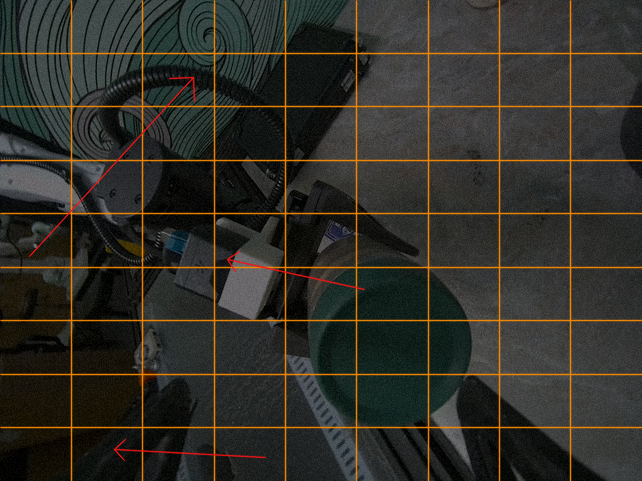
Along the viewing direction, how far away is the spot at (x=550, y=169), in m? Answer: About 0.340 metres.
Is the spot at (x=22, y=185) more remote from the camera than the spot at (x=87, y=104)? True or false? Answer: False.
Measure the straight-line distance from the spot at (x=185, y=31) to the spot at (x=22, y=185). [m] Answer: About 0.415 metres.
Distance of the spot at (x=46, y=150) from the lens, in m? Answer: About 0.280 metres.
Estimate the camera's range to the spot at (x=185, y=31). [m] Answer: About 0.524 metres.
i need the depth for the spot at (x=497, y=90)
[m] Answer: About 0.397 metres.
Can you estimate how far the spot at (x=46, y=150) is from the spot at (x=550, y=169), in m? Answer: About 0.580 metres.
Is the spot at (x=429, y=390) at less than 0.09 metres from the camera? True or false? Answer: False.
